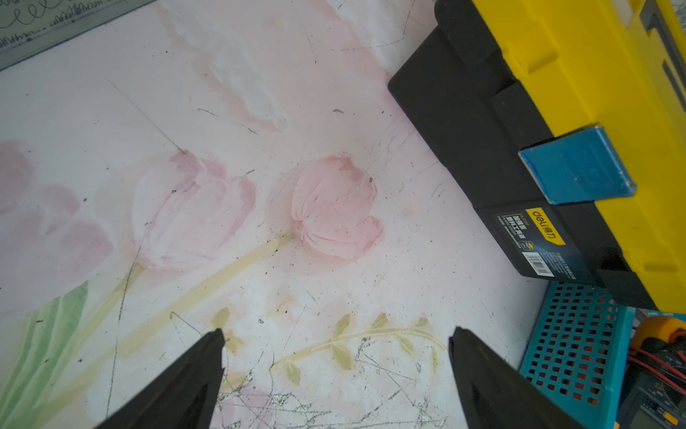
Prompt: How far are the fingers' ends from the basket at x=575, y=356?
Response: 36.1 centimeters.

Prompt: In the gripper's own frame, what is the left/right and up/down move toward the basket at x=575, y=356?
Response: Right by 28.3 centimeters; down by 18.9 centimeters.

